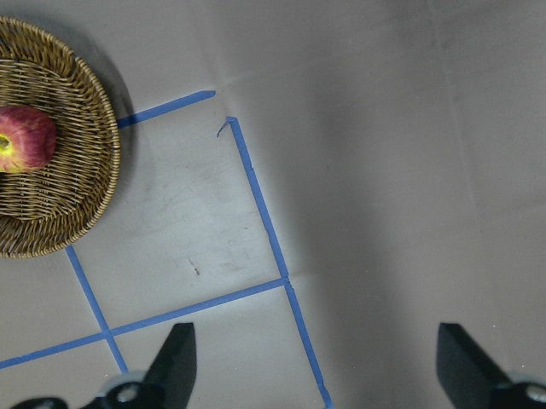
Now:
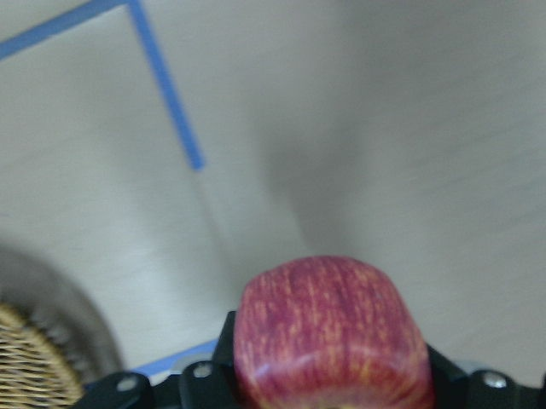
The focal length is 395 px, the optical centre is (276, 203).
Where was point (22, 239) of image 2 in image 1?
[57, 16]
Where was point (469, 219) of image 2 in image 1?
[337, 27]
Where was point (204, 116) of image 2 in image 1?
out of view
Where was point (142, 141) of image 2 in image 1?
out of view
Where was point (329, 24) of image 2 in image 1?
out of view
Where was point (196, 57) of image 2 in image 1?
out of view
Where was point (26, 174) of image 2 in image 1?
out of view
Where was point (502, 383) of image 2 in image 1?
on the gripper
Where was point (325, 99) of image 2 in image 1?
out of view
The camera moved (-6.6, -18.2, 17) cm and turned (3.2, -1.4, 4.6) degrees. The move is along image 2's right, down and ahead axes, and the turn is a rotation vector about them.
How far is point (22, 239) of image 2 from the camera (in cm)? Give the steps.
Match in image 1: (57, 16)
Lens distortion: small
With the camera's turn undone = (57, 16) rotated by (-3.2, 1.4, -4.6) degrees = (61, 62)
Shift in y = 62 - 239 = -177 px
Pixels from centre = 62 - 203 = -141 px
Depth = (focal length * move down - pixels from centre * move ahead) / shift = (395 * (-18.2) - (-141) * 17) / (-177) = (-7189 - (-2397)) / (-177) = -4792 / (-177) = 27.1 cm
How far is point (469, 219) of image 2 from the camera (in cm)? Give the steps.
Match in image 1: (337, 27)
Lens distortion: small
With the camera's turn undone = (337, 27) rotated by (-3.2, 1.4, -4.6) degrees = (332, 48)
Shift in y = 48 - 219 = -171 px
Pixels from centre = 48 - 203 = -155 px
Depth = (focal length * move down - pixels from centre * move ahead) / shift = (395 * (-18.2) - (-155) * 17) / (-171) = (-7189 - (-2635)) / (-171) = -4554 / (-171) = 26.6 cm
